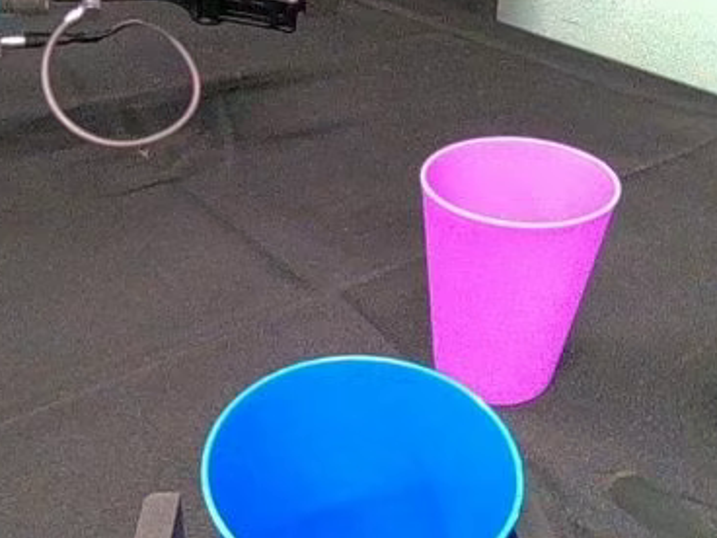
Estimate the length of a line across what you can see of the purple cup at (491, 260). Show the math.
Actual size ≈ 5.3 cm
Endpoints: (425, 236), (581, 293)
Size in pixels = sqrt((581 - 425)^2 + (293 - 236)^2) = 166 px
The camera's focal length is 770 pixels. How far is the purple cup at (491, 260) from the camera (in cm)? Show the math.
Distance = focal length * actual size / size in pixels = 770 * 5.3 / 166 = 24.6 cm
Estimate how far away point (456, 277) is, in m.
0.251
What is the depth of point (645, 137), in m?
0.461
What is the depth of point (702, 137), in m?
0.457
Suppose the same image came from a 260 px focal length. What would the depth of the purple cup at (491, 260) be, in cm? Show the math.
Distance = focal length * actual size / size in pixels = 260 * 5.3 / 166 = 8.3 cm
